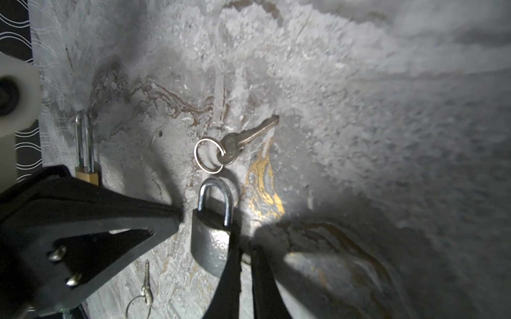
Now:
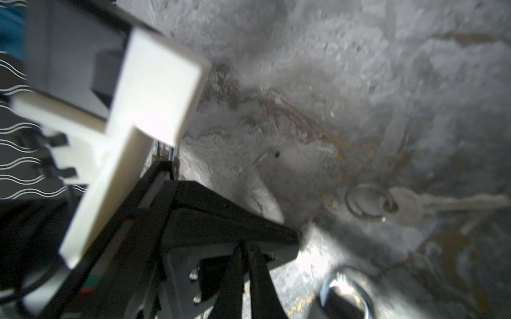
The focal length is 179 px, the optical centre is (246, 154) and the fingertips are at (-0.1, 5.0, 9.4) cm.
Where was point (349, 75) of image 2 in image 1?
[189, 50]
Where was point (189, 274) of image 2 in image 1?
[50, 256]
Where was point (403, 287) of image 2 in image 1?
[244, 215]
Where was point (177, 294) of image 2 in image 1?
[40, 277]
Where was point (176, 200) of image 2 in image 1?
[39, 194]
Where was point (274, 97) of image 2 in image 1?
[150, 83]
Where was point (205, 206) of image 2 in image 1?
[72, 196]
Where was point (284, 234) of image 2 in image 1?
[159, 210]
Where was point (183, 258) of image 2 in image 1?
[31, 240]
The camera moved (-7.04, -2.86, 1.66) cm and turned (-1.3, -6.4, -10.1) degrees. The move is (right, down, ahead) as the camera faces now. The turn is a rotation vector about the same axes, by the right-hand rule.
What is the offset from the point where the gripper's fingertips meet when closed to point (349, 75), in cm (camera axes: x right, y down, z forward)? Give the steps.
In image 1: (189, 50)
Lens distortion: small
Corrected for the turn = (189, 50) rotated by (1.3, 6.4, 10.1) degrees = (229, 40)
Shift in x = 229 - 349 = -120 px
Pixels from centre = 229 - 246 = -17 px
Depth = (focal length * move right - pixels from centre * move ahead) / shift = (179 * (-7.04) - (-17) * 1.66) / (-120) = (-1260.16 - (-28.22)) / (-120) = -1231.94 / (-120) = 10.3 cm
Right of the camera ~ 6.0 cm
Down from the camera ~ -4.3 cm
Offset = (right, down, depth) - fingertips = (6.0, -4.3, 10.3) - (-0.1, 5.0, 9.4) = (6.1, -9.3, 0.9) cm
Is that point where the fingertips would close? no
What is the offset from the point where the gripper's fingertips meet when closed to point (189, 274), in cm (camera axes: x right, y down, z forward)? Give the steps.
In image 1: (50, 256)
Lens distortion: small
Corrected for the turn = (50, 256) rotated by (1.3, 6.4, 10.1) degrees = (79, 210)
Shift in x = 79 - 189 = -110 px
Pixels from centre = 79 - 246 = -167 px
Depth = (focal length * move right - pixels from centre * move ahead) / shift = (179 * (-7.04) - (-167) * 1.66) / (-110) = (-1260.16 - (-277.22)) / (-110) = -982.94 / (-110) = 8.9 cm
Right of the camera ~ -2.8 cm
Down from the camera ~ 5.6 cm
Offset = (right, down, depth) - fingertips = (-2.8, 5.6, 8.9) - (-0.1, 5.0, 9.4) = (-2.7, 0.6, -0.5) cm
Is that point where the fingertips would close? maybe
